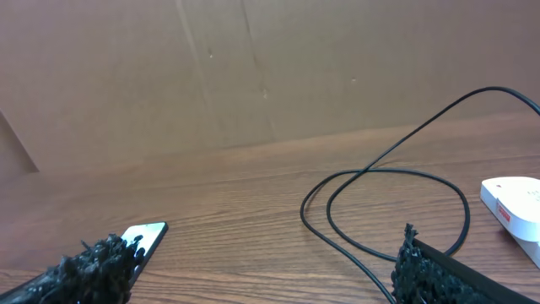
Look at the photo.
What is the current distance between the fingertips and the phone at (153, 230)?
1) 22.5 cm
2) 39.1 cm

2

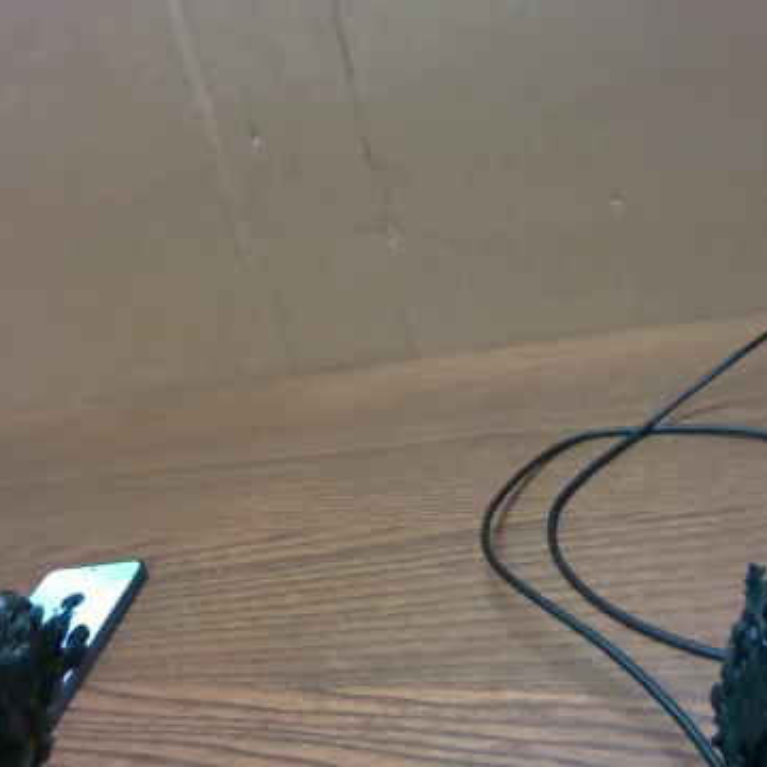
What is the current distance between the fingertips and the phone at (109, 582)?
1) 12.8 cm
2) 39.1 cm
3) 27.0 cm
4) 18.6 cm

2

